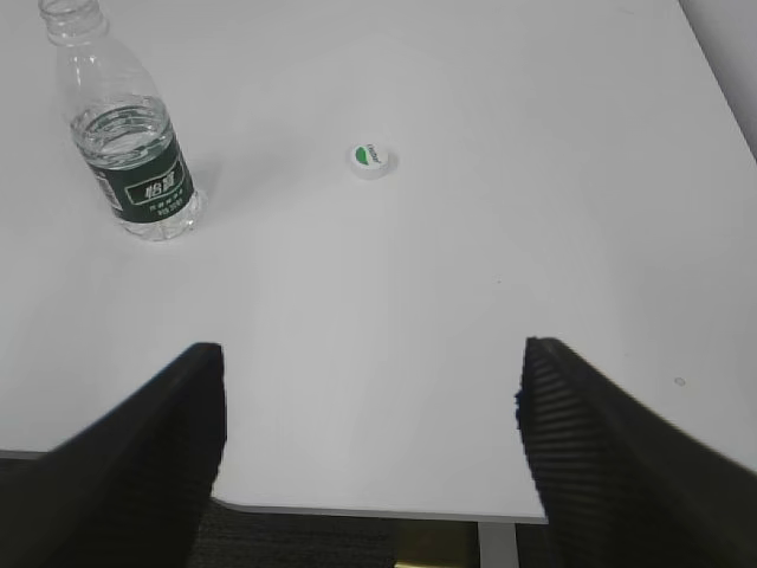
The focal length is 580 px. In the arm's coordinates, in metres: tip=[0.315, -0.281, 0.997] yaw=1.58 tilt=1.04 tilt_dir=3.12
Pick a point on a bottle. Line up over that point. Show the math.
Bottle: at (124, 135)
Spot straight below the gripper: (352, 561)
Gap right in the picture ≈ -0.141 m
Gap up in the picture ≈ 0.221 m
Picture right, in the arm's axes = (cos(yaw), sin(yaw)) = (cos(1.58), sin(1.58)) = (-0.009, 1.000)
Picture up, in the arm's axes = (-sin(yaw), cos(yaw)) = (-1.000, -0.009)
Move = gap right · picture right + gap up · picture up = -0.141 · (-0.009, 1.000) + 0.221 · (-1.000, -0.009) = (-0.220, -0.143) m
Target = tip + move = (0.315, -0.281) + (-0.220, -0.143) = (0.095, -0.424) m
Distance to move = √((-0.220)² + (-0.143)²) = 0.262 m
Lined up to begin with (within 0.02 m)? 0.262 ≥ 0.02, so no
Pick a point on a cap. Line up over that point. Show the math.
Cap: at (370, 159)
Spot straight below the gripper: (352, 561)
Gap right in the picture ≈ 0.013 m
Gap up in the picture ≈ 0.284 m
Picture right, in the arm's axes = (cos(yaw), sin(yaw)) = (cos(1.58), sin(1.58)) = (-0.009, 1.000)
Picture up, in the arm's axes = (-sin(yaw), cos(yaw)) = (-1.000, -0.009)
Move = gap right · picture right + gap up · picture up = 0.013 · (-0.009, 1.000) + 0.284 · (-1.000, -0.009) = (-0.284, 0.010) m
Target = tip + move = (0.315, -0.281) + (-0.284, 0.010) = (0.031, -0.271) m
Distance to move = √((-0.284)² + 0.010²) = 0.284 m
Lined up to begin with (within 0.02 m)? 0.284 ≥ 0.02, so no
